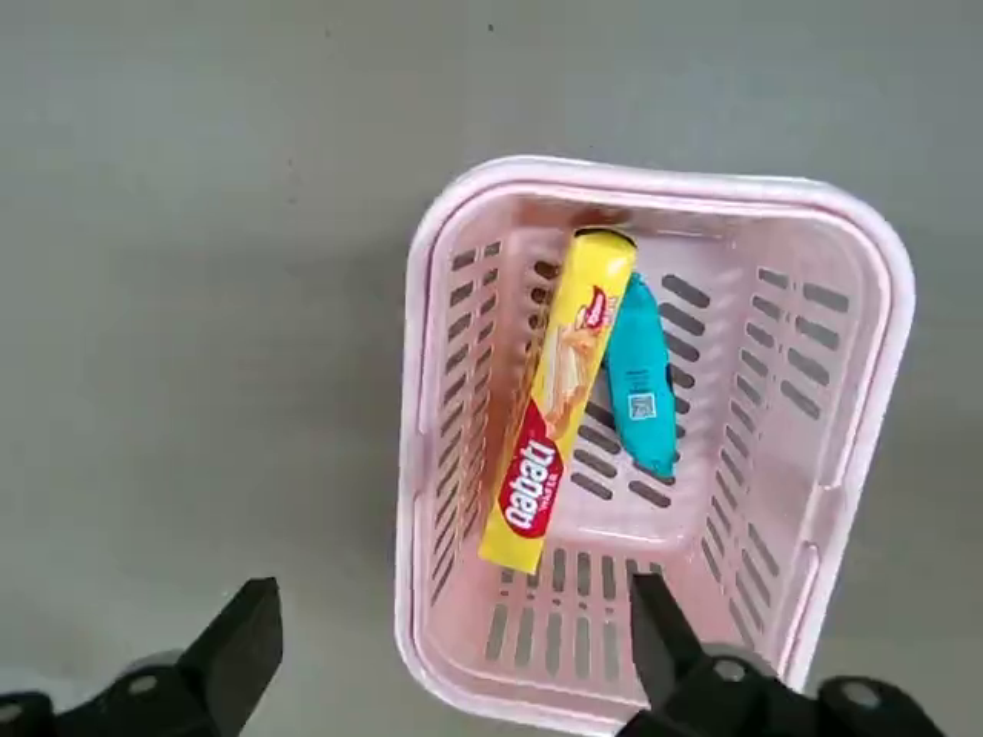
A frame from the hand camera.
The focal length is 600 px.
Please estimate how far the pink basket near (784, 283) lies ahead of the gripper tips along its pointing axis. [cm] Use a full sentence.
The fingertips would come level with the pink basket near (784, 283) after a forward move of 16.9 cm.
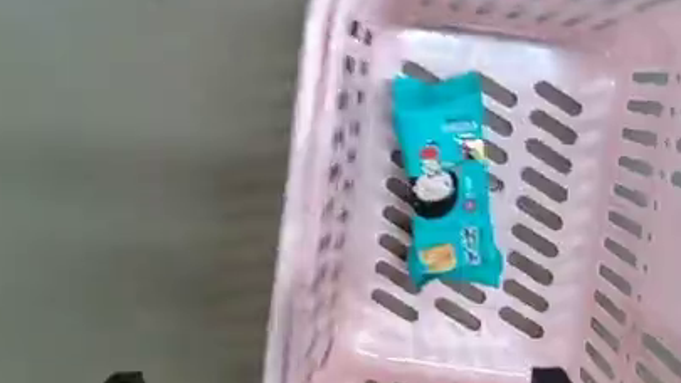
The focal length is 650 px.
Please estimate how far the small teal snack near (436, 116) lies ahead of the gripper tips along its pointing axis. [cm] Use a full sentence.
The fingertips would come level with the small teal snack near (436, 116) after a forward move of 22.7 cm.
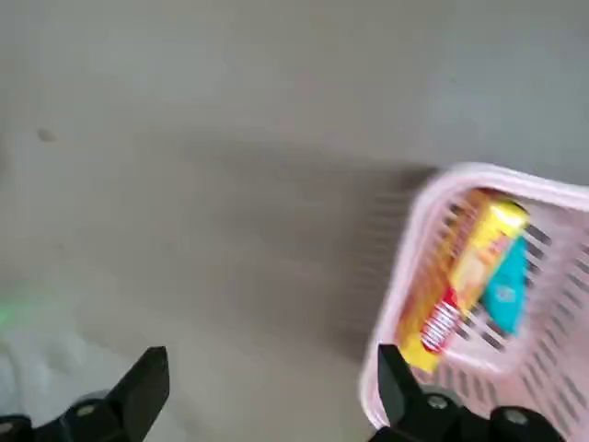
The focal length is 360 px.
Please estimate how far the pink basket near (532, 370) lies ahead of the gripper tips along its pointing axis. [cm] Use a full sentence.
The fingertips would come level with the pink basket near (532, 370) after a forward move of 23.5 cm.
